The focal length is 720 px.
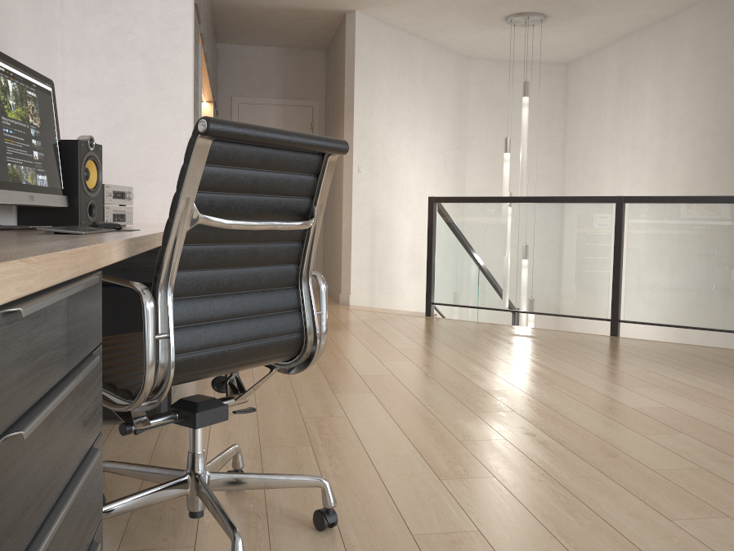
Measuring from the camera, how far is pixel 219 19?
6.95 m

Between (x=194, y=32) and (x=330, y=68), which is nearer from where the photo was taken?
(x=194, y=32)

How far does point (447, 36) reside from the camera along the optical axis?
745cm

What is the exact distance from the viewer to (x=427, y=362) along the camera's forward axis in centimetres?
411

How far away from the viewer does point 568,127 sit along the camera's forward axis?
8613 millimetres

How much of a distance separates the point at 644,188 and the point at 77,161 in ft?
18.8

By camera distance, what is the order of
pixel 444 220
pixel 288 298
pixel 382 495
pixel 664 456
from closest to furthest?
pixel 288 298 → pixel 382 495 → pixel 664 456 → pixel 444 220

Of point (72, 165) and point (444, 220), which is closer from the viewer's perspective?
point (72, 165)

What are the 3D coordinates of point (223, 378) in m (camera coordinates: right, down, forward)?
(-0.39, 0.28, 1.99)

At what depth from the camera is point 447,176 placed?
322 inches

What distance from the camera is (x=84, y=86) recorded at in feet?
11.3

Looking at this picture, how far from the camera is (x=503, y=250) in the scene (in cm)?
569

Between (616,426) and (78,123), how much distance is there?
2.77 m

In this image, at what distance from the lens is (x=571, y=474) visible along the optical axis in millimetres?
2326

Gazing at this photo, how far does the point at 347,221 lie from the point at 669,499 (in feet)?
16.0

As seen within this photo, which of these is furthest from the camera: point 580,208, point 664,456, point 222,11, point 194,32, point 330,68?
point 330,68

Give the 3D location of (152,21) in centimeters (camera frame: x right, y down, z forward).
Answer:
(-103, -122, 347)

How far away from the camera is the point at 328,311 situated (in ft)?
20.5

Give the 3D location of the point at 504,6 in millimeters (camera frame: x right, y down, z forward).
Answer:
(1217, -2374, 6396)

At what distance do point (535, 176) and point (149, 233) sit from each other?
7.25 m

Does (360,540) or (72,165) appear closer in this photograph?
(360,540)

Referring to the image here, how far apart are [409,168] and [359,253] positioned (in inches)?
48.4

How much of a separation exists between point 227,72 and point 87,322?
731 cm
